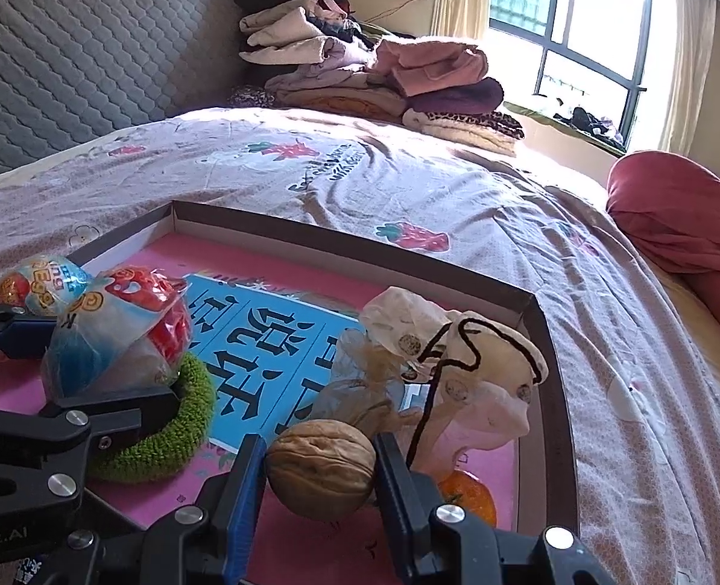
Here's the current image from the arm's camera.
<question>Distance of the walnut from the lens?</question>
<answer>3.6 in</answer>
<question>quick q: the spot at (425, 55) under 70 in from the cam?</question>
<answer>yep</answer>
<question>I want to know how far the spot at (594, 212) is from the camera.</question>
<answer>21.3 in</answer>
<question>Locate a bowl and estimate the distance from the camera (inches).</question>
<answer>I can't see the bowl here.</answer>
